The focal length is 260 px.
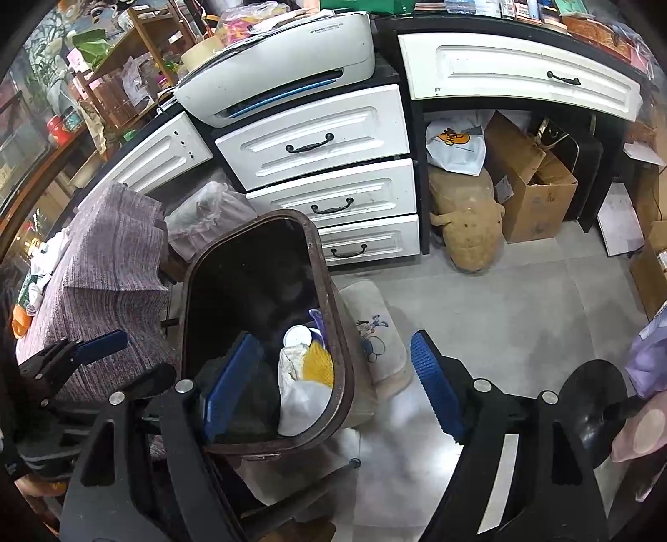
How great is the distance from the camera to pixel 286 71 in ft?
1.16

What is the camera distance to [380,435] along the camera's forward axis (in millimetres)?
582

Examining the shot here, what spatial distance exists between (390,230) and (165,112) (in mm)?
686

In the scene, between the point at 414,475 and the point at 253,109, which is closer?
the point at 253,109

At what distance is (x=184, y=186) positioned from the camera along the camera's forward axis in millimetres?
670

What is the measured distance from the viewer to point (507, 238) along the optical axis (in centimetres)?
76.7

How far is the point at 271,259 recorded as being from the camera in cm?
40.8

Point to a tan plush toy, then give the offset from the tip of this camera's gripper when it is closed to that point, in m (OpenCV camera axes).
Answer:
(467, 225), offset (0.372, -0.161, 0.517)

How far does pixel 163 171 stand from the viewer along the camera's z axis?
22.03 inches

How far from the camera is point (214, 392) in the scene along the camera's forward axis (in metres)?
0.07

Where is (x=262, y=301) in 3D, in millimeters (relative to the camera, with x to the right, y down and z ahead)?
(-137, 59, 471)

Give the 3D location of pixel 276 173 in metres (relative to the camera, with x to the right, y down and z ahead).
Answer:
(-0.143, -0.237, 0.589)

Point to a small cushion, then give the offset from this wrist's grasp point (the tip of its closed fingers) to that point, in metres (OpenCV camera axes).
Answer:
(375, 329), offset (0.086, 0.092, 0.404)

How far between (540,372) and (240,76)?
3.357 ft

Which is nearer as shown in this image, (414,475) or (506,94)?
(506,94)

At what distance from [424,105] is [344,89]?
174 mm

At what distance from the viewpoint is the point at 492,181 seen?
2.400ft

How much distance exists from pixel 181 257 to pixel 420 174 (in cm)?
83.1

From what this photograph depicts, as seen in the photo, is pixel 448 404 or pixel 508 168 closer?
pixel 448 404
